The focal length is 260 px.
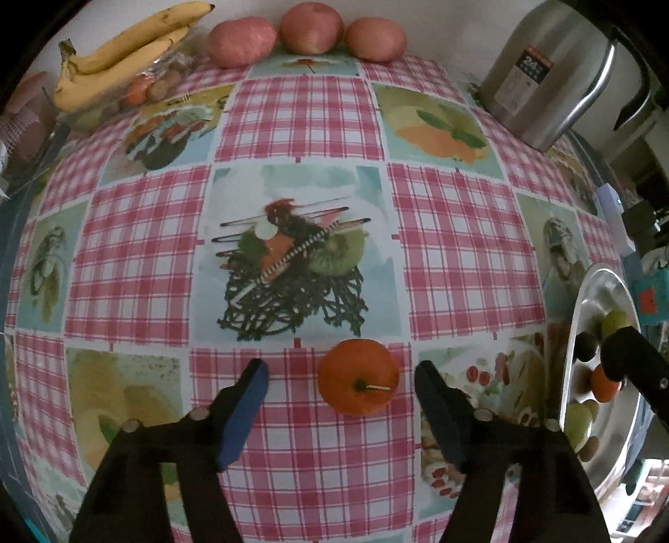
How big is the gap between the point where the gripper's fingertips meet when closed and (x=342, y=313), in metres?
0.03

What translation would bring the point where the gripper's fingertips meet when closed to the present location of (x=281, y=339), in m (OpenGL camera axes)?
(-0.030, 0.010, -0.002)

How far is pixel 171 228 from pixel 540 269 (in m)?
0.28

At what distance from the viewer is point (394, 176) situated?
166mm

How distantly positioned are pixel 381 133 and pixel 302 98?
0.258 feet

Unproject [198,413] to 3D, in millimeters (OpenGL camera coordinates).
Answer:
(-46, -39, -69)

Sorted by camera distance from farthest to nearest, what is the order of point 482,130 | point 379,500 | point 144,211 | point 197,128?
point 482,130, point 197,128, point 144,211, point 379,500

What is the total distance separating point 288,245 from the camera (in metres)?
0.14

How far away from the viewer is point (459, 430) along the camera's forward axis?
0.219 ft

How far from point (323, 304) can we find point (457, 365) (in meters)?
0.09

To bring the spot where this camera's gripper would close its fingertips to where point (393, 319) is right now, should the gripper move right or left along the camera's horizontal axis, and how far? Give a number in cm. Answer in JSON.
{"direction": "right", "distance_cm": 3.1}

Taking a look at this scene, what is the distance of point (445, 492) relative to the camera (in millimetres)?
118

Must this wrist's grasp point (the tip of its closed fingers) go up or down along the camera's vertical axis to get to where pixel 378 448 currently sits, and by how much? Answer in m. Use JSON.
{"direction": "down", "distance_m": 0.052}

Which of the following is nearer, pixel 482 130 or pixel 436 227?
pixel 436 227

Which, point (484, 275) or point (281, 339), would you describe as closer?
point (281, 339)

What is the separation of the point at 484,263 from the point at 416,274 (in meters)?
0.06

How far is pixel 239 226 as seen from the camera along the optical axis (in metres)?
0.14

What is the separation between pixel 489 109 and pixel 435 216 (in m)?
0.23

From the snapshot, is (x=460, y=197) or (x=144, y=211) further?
(x=460, y=197)

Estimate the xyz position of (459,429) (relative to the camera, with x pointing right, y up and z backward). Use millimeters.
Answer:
(39, -43, -67)

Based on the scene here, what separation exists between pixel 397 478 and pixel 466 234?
0.17 meters

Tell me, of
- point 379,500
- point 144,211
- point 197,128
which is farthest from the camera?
point 197,128

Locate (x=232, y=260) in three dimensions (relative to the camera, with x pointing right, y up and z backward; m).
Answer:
(-0.062, 0.019, -0.139)

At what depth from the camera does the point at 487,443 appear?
0.06m

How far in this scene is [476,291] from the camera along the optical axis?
153mm

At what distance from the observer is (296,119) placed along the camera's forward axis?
169mm

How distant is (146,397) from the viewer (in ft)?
0.37
